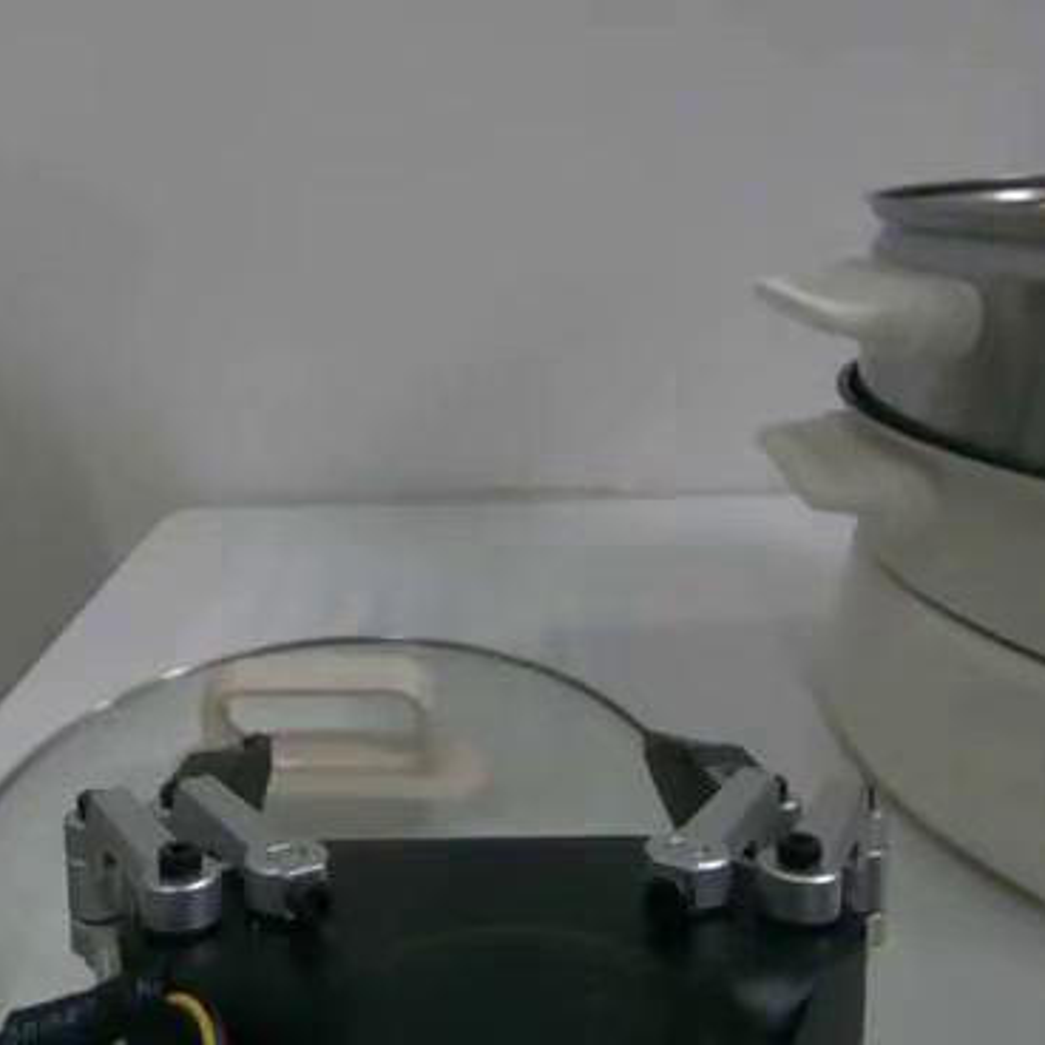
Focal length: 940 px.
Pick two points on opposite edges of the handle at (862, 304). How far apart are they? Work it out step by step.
Physical size ~ 7.5 cm
Endpoints: (760, 283), (980, 330)
Size in pixels = sqrt((980 - 760)**2 + (330 - 283)**2) = 225 px
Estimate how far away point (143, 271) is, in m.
0.66
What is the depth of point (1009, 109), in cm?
58.0
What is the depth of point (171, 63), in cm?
60.9
